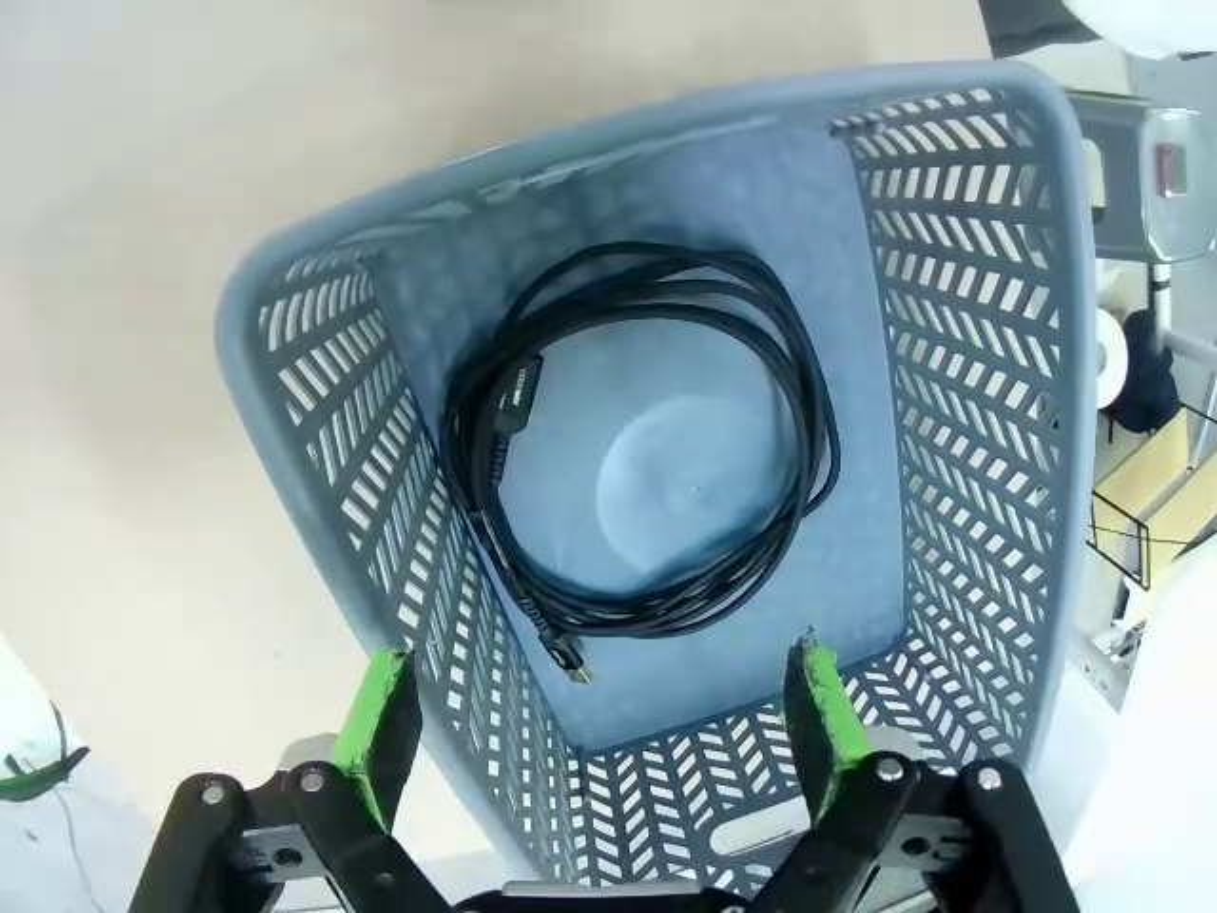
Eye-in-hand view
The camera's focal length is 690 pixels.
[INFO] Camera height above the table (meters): 0.267
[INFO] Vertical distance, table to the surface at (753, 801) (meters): 0.063
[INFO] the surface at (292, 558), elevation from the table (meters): 0.000
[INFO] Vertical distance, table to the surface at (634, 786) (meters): 0.034
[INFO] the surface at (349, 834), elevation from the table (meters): 0.201
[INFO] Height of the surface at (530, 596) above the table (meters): 0.016
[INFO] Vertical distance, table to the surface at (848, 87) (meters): 0.124
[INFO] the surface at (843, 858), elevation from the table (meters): 0.219
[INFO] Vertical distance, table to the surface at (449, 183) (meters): 0.124
